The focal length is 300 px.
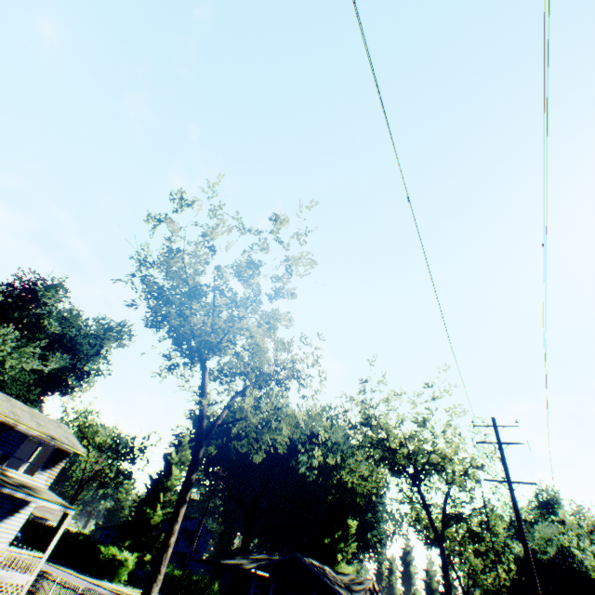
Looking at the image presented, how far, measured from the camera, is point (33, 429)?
2167cm

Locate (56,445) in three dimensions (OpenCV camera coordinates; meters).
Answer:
(-19.21, 11.81, 23.69)

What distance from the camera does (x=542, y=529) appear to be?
50.9 metres

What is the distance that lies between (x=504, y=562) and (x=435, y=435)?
45822 mm

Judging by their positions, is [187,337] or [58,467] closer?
[187,337]

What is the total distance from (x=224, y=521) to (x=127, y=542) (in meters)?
37.0

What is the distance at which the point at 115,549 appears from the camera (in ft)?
118

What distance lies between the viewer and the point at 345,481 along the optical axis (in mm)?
56688

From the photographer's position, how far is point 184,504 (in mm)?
14828

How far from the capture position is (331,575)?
3444 cm

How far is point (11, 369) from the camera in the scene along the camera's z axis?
31.1m

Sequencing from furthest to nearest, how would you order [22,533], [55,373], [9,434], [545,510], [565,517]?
[545,510] → [565,517] → [22,533] → [55,373] → [9,434]

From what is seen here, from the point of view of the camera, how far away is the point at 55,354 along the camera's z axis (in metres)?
36.5

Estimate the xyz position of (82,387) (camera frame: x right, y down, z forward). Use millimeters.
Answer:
(-27671, 11535, 38250)

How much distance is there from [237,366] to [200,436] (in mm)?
5028

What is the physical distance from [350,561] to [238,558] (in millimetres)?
32045

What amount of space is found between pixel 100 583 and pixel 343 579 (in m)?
27.0

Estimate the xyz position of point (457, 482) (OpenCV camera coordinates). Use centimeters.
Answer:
(1733, 1995, 3216)

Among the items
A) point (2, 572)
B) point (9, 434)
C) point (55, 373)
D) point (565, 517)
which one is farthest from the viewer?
point (565, 517)

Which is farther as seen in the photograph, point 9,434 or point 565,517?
point 565,517

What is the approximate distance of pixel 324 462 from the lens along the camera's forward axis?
5859 cm

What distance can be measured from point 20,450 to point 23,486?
883 cm

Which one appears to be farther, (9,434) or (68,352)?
(68,352)
